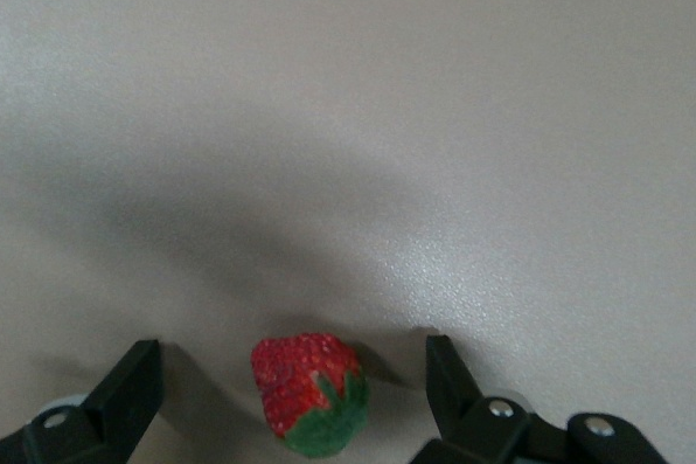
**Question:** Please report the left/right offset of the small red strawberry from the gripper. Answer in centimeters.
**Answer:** 0.7 to the right

